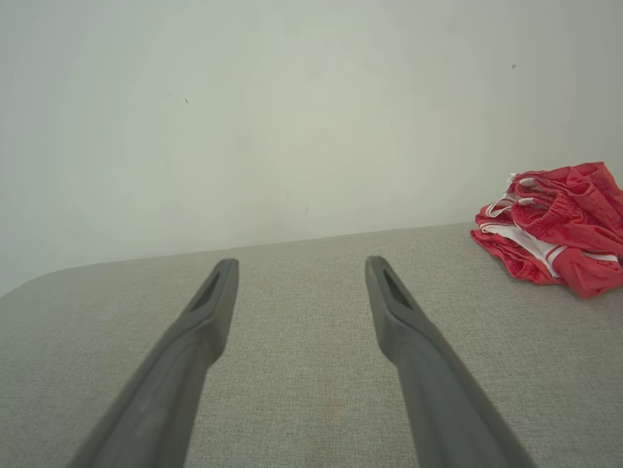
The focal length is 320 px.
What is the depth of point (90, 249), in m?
0.767
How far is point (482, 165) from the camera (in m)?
0.567
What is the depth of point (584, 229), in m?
0.270
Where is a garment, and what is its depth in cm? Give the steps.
Position in the image: (592, 227)
Opposite edges: (594, 163), (602, 293)
Apparent size = sqrt((602 - 594)^2 + (293 - 163)^2) = 130 px
Actual size: about 11.5 cm
Depth = focal length * actual size / apparent size = 320 * 11.5 / 130 = 28.3 cm
